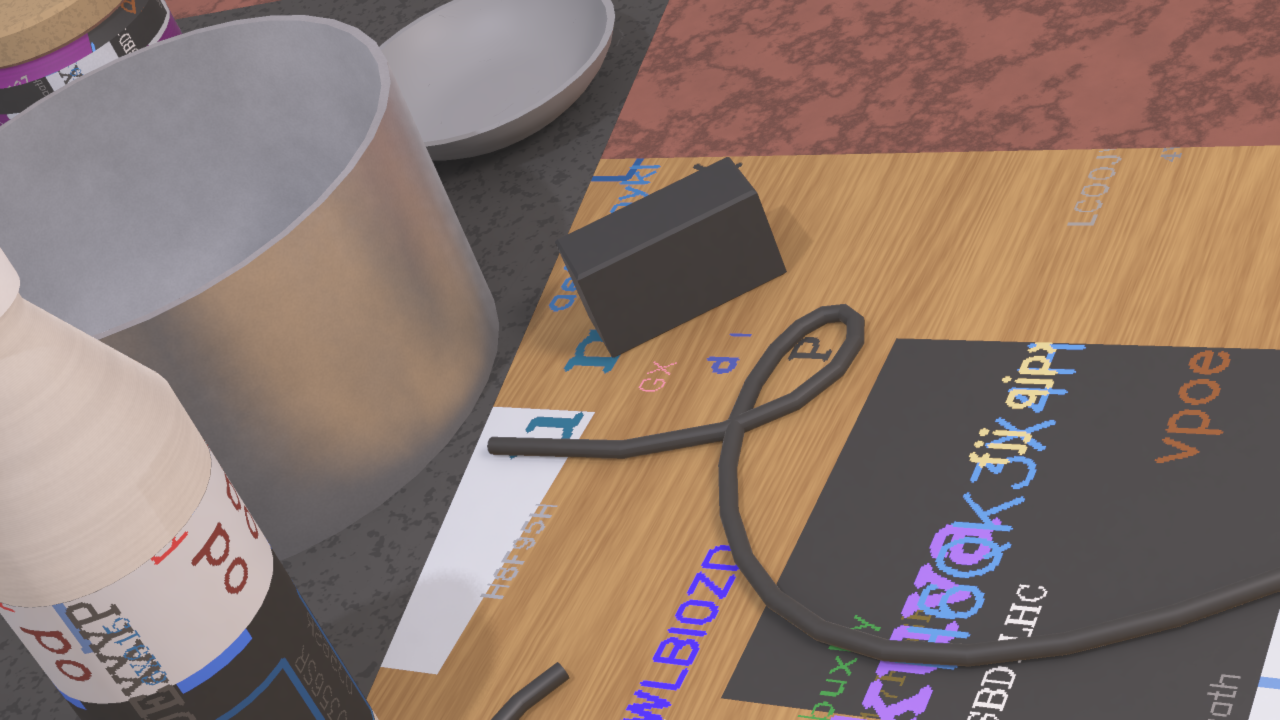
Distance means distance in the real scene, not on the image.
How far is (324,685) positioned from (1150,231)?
27.1 centimetres

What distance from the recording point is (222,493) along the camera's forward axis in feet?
1.582

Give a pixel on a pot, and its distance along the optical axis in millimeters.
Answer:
(307, 317), 592 millimeters

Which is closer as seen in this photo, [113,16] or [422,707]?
[422,707]

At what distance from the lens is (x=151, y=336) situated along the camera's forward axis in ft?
1.878

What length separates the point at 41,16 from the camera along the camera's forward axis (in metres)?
0.747

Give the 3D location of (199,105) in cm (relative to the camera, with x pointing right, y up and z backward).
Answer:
(-15.0, 8.7, -71.7)

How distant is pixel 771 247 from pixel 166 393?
230 mm

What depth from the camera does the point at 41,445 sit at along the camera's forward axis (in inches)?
17.56

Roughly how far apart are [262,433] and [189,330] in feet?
0.137

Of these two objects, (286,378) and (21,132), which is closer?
(286,378)

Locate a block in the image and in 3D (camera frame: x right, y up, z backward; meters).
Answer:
(672, 256), at (0.010, 0.031, -0.635)

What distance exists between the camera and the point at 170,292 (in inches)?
29.47

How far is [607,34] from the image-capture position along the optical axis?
2.483 ft

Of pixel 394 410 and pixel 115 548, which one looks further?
pixel 394 410

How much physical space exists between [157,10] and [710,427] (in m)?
0.308

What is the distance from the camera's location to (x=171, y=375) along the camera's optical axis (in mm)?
581

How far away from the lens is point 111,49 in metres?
0.761

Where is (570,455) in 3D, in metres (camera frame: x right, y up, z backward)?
(-0.020, -0.028, -0.616)
